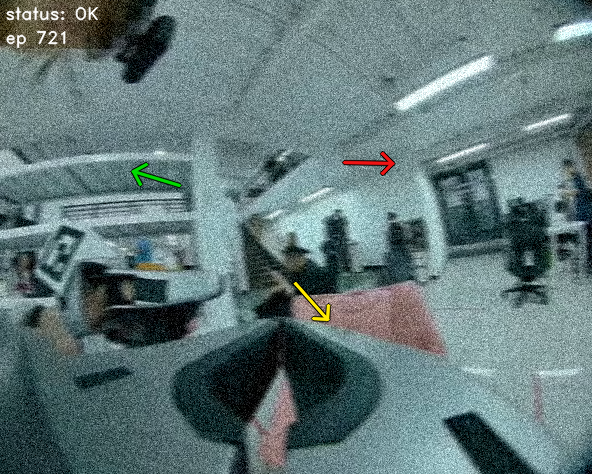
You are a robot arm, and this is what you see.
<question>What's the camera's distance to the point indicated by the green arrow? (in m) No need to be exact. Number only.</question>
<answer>0.91</answer>
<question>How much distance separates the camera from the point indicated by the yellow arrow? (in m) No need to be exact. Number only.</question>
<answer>0.78</answer>
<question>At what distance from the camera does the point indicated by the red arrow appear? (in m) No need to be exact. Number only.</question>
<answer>3.40</answer>
